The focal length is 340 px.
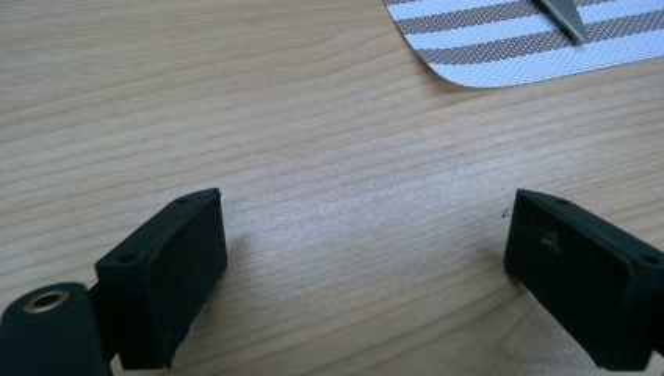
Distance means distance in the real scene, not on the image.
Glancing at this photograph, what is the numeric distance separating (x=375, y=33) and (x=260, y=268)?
11.0cm

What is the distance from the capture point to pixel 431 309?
0.311ft

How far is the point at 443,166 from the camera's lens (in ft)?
0.382

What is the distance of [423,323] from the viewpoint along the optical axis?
0.305ft

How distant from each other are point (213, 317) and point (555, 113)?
0.137 m

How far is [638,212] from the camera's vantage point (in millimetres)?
108

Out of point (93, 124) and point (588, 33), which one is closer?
point (93, 124)

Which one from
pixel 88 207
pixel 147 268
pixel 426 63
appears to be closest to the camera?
pixel 147 268

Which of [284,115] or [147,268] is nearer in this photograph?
[147,268]

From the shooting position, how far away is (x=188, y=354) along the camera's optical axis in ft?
0.293

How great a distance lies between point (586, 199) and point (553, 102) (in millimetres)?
41

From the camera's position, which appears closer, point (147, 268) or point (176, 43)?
point (147, 268)

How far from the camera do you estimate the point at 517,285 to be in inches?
3.84

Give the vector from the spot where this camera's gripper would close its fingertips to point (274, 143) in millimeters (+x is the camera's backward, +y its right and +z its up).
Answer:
(-7, -30, 23)

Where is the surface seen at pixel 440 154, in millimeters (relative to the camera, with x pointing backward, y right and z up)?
(-119, 38, 12)

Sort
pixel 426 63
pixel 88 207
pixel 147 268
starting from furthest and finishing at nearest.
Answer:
pixel 426 63 > pixel 88 207 > pixel 147 268

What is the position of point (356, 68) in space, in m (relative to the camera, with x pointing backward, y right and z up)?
(-0.138, 0.010, 0.049)

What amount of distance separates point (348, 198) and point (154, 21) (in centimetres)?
12.3

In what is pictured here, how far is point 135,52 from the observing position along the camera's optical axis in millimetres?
142

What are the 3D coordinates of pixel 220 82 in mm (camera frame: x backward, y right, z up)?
(-134, -45, 42)

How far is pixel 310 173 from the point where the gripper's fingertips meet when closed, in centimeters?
2.1

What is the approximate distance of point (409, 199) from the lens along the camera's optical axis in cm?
11.1

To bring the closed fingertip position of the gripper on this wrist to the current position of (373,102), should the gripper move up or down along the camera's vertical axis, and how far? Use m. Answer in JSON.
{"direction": "up", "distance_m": 0.040}

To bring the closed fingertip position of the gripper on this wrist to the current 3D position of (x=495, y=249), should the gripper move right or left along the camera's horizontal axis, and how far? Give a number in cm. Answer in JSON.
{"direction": "right", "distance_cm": 4.0}

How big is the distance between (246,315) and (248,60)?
100 millimetres

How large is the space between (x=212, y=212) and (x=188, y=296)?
2.0cm

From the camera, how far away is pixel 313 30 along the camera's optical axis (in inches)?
5.84
